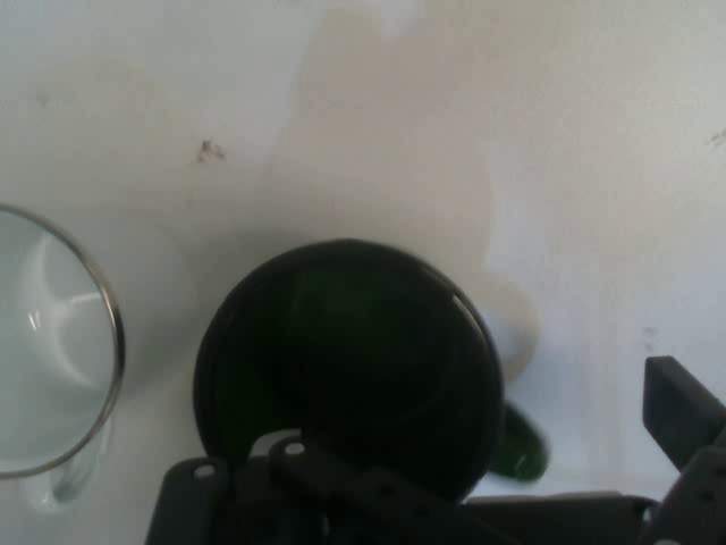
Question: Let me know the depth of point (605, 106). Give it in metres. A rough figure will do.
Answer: 0.25 metres.

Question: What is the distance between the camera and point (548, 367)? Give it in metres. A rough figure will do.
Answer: 0.27 metres.

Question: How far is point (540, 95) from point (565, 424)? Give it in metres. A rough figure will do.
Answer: 0.13 metres.

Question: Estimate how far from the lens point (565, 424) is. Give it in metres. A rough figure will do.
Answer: 0.27 metres.

